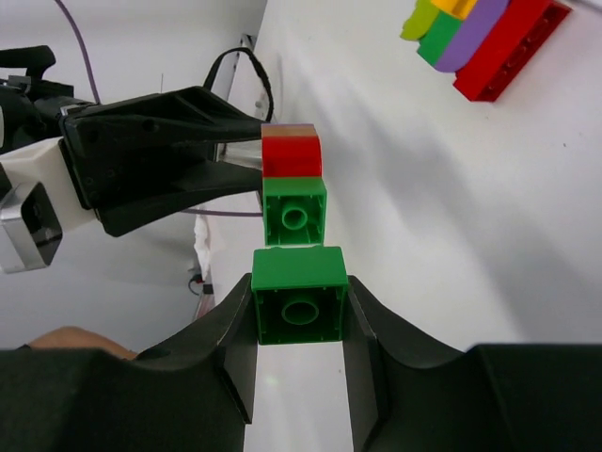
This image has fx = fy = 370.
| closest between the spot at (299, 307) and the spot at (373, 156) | The spot at (299, 307). |
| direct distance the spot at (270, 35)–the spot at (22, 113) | 49cm. |
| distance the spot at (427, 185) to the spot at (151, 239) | 118cm. |
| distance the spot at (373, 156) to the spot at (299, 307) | 26cm. |
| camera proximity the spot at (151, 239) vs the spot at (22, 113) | The spot at (22, 113). |
